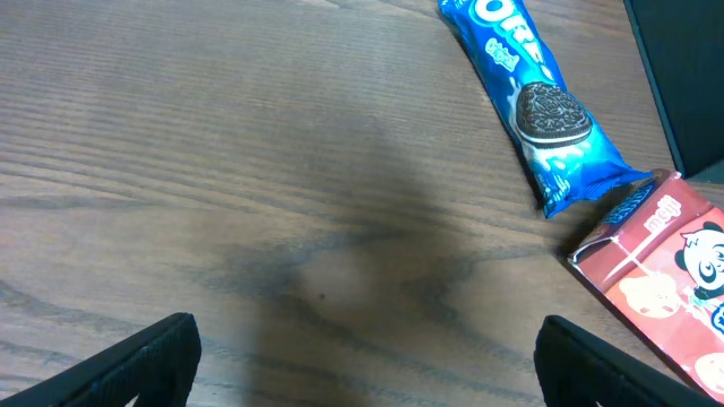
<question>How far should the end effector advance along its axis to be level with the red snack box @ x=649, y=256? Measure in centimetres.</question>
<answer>7.6 cm</answer>
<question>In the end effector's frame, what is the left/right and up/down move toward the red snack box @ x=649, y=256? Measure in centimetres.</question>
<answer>right 13.8 cm and down 2.7 cm</answer>
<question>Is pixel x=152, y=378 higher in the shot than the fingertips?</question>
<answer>no</answer>
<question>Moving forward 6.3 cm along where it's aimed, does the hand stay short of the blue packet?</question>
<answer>yes</answer>
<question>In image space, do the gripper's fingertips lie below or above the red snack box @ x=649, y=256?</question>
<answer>below</answer>
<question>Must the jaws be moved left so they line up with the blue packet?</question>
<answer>no</answer>
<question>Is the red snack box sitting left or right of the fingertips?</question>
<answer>right</answer>
